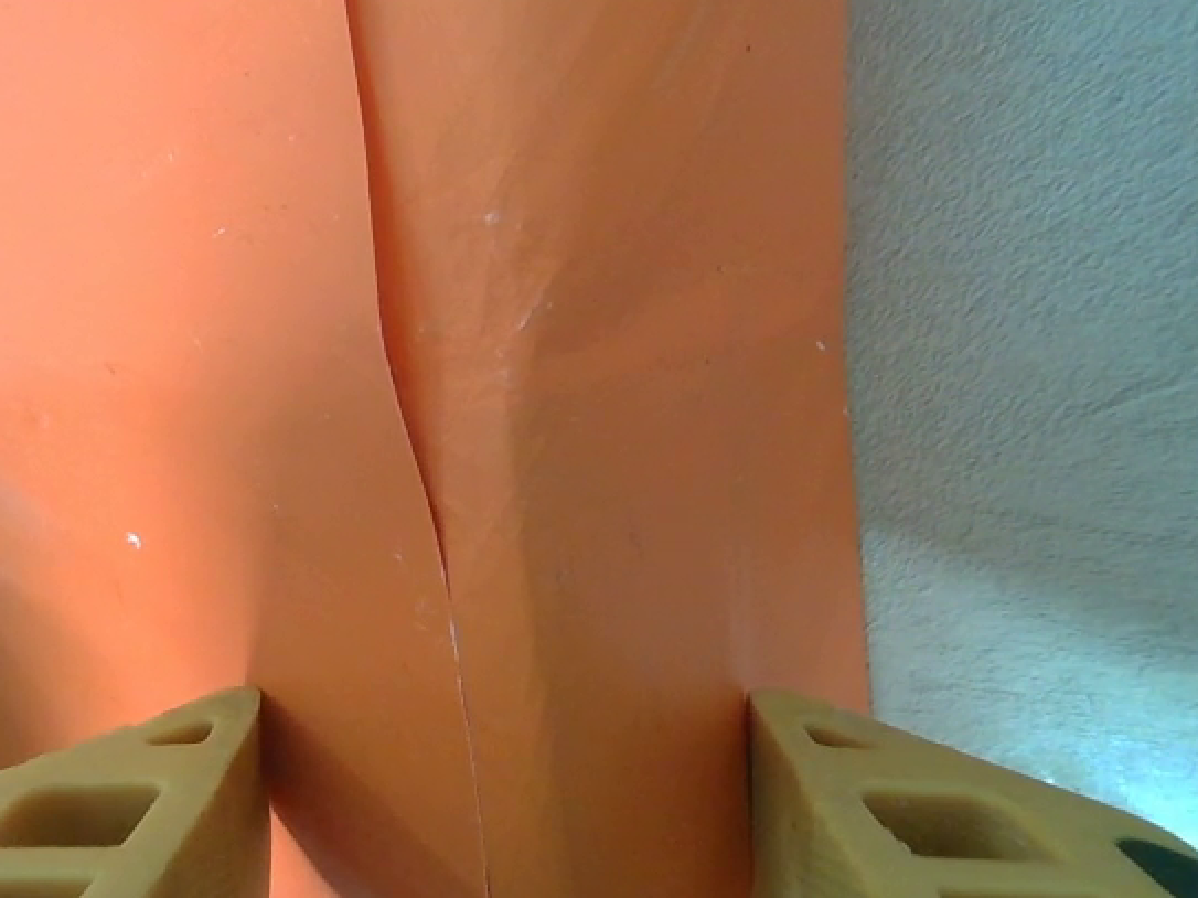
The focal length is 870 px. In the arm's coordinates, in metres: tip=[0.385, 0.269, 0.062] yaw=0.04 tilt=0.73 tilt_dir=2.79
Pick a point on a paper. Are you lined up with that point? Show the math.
Paper: at (362, 338)
Where the gripper would land if lowered vertically: (517, 734)
Gap right in the picture ≈ -0.008 m
Gap up in the picture ≈ 0.043 m
Picture right, in the arm's axes = (cos(yaw), sin(yaw)) = (cos(0.04), sin(0.04)) = (0.999, 0.040)
Picture up, in the arm's axes = (-sin(yaw), cos(yaw)) = (-0.040, 0.999)
Move = gap right · picture right + gap up · picture up = -0.008 · (0.999, 0.040) + 0.043 · (-0.040, 0.999) = (-0.010, 0.043) m
New position = tip + move = (0.385, 0.269) + (-0.010, 0.043) = (0.375, 0.312) m
Length of the move = √((-0.010)² + 0.043²) = 0.044 m
Lined up (within 0.02 m)? 0.044 ≥ 0.02, so no
